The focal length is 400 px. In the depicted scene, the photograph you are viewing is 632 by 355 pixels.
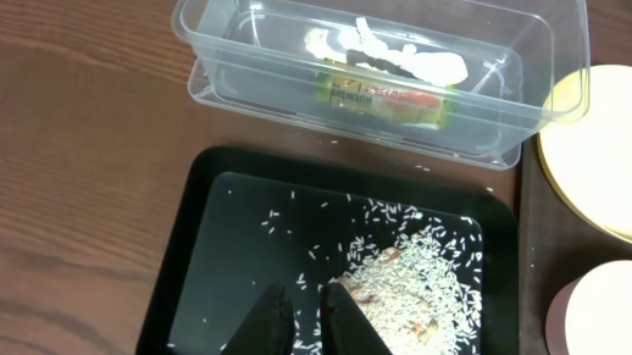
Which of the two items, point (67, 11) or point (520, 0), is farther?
point (67, 11)

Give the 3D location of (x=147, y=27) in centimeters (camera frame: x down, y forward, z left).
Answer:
(-16.3, 41.5, 18.3)

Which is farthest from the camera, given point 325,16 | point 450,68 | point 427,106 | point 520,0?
point 325,16

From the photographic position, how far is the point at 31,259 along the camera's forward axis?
0.330m

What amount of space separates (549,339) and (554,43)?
245 mm

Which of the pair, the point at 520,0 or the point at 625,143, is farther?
the point at 625,143

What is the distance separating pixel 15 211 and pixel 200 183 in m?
0.169

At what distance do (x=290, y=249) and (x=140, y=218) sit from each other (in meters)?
0.136

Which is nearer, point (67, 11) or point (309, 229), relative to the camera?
point (309, 229)

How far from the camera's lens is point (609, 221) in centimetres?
36.7

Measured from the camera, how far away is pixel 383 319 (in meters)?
0.326

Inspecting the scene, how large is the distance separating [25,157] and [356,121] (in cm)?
31.4

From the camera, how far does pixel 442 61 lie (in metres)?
0.390

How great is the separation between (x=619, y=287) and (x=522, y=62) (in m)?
0.214

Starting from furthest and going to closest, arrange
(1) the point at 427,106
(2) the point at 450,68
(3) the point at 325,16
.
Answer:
(3) the point at 325,16 → (2) the point at 450,68 → (1) the point at 427,106

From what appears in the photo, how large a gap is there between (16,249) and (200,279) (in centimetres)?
16.4

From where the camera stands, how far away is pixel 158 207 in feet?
1.155

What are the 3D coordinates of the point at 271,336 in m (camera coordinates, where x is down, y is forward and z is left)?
(0.030, 0.076, 0.008)

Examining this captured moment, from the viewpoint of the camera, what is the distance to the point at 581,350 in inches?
11.41

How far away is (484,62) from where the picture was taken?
41.6 centimetres

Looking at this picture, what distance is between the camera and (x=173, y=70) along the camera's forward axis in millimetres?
399

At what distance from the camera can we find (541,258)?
35.5 cm

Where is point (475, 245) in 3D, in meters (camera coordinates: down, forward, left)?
(0.060, 0.357, -0.140)
